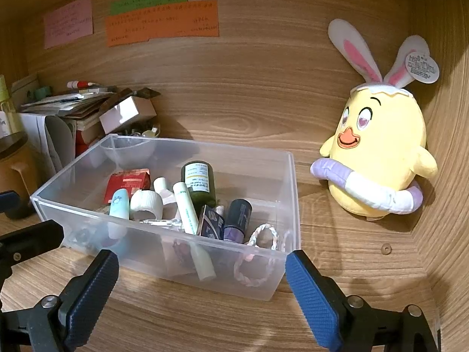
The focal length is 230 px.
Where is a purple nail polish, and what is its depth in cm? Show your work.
Position in the image: (238, 218)
Edges: (225, 217), (248, 223)
Span in the image = √((248 - 225)² + (223 - 217)²) = 24 px
Real span ≈ 2.6 cm
Depth = focal length · real span / span in the image = 230 · 2.6 / 24 = 24.9 cm
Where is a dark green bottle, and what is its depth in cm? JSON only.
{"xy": [199, 178], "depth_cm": 26.8}
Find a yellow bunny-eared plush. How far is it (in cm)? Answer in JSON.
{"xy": [379, 156], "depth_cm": 19.9}
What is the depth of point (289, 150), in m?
0.382
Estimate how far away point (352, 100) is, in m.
0.240
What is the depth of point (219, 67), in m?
0.335
